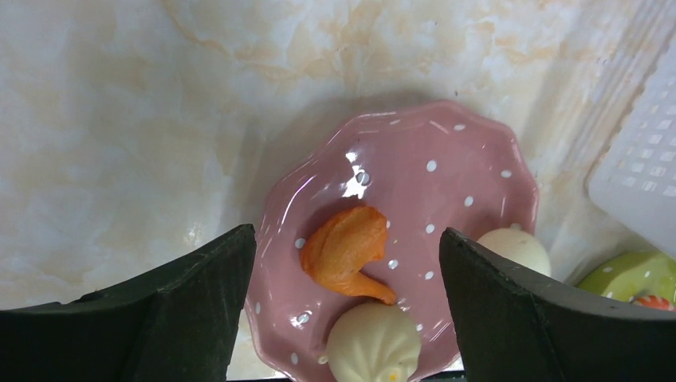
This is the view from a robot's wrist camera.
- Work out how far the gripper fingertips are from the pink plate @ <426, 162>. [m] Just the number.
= 0.079
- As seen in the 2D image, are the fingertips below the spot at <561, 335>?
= no
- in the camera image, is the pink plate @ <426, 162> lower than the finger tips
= no
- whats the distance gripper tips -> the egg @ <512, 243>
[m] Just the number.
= 0.117
